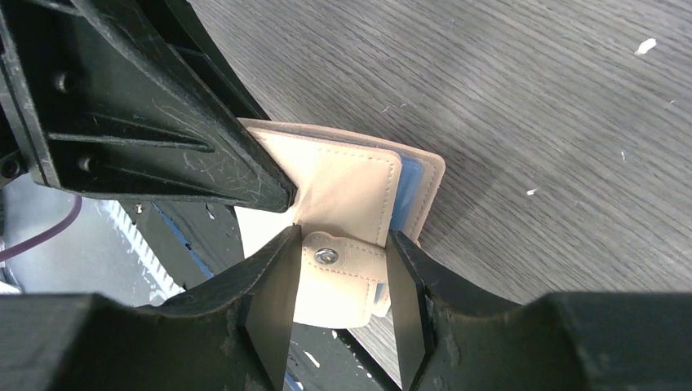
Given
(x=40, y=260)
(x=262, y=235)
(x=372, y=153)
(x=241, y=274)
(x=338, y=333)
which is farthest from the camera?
(x=40, y=260)

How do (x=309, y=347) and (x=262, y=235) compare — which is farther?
(x=309, y=347)

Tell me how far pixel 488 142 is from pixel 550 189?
0.03 m

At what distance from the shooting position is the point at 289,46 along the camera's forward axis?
0.20 metres

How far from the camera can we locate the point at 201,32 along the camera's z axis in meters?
0.13

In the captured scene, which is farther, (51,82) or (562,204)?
(562,204)

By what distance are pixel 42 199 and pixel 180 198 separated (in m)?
0.46

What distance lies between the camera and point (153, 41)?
4.09 inches

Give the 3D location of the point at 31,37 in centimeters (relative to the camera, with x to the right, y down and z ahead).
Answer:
(-8.6, -4.4, 9.5)

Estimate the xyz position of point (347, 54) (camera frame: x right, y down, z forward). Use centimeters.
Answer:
(0.0, -7.4, 18.3)

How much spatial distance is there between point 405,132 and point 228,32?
0.14 meters

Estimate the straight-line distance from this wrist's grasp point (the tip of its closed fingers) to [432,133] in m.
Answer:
0.07

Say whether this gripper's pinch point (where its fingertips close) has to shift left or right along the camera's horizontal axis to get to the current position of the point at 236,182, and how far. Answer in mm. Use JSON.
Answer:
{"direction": "left", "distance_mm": 39}

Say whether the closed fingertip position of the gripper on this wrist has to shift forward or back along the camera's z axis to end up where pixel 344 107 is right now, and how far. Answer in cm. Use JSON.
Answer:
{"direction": "forward", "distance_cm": 3.9}

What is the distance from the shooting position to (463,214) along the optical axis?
0.16 m

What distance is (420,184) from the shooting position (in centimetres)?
13.6

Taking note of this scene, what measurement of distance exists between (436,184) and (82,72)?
12.7 cm

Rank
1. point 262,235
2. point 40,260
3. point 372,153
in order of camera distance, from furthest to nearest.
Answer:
point 40,260
point 262,235
point 372,153

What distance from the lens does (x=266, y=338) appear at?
85mm

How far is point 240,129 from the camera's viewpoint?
0.402 feet

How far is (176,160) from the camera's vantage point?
129 mm

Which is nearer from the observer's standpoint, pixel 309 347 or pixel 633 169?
pixel 633 169

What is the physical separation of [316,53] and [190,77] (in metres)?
0.10

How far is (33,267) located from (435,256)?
0.62 meters

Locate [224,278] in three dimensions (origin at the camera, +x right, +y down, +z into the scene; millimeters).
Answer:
(-32, 21, 91)

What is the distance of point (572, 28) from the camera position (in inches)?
5.12

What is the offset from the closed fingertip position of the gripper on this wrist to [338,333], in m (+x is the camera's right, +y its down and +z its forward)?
(-0.003, 0.067, 0.066)
